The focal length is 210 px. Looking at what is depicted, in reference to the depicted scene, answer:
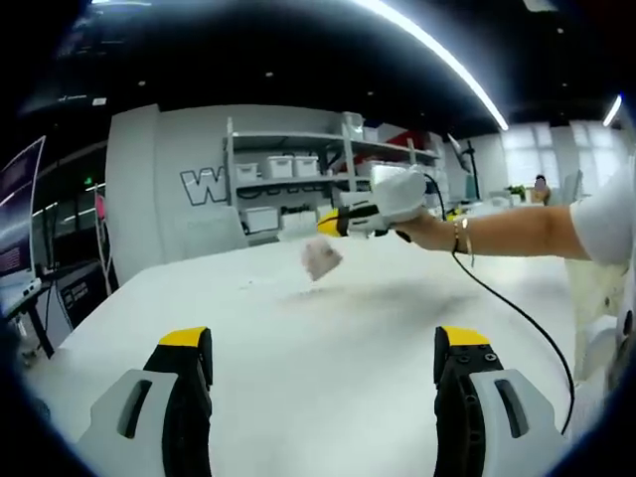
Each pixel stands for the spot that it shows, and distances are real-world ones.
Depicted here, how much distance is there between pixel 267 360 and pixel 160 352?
177mm

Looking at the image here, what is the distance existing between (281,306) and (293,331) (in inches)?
3.79

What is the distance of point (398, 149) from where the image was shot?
3090 mm

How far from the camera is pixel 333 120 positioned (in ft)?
10.373

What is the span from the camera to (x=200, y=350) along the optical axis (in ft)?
0.264

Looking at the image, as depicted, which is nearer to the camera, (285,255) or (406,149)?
(285,255)

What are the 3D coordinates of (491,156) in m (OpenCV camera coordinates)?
(3.978, -1.979, 3.477)

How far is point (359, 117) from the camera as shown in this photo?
8.781 feet

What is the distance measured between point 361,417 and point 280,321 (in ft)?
0.700

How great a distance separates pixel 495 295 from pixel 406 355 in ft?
0.672

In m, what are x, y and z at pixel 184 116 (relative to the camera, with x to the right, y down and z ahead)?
(-1.836, -1.644, 1.992)

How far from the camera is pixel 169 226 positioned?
200.7 centimetres

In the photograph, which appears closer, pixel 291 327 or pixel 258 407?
pixel 258 407

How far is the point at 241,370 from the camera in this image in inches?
7.84

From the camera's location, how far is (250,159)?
95.06 inches

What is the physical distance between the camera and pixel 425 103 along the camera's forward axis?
9.913 feet

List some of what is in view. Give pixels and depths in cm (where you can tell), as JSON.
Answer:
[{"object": "table", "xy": [327, 338], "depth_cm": 25.6}, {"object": "glossy black cable", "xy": [534, 322]}, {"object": "resealable bag", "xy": [320, 257], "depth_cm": 39.0}]

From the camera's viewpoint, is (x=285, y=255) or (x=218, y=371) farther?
(x=285, y=255)
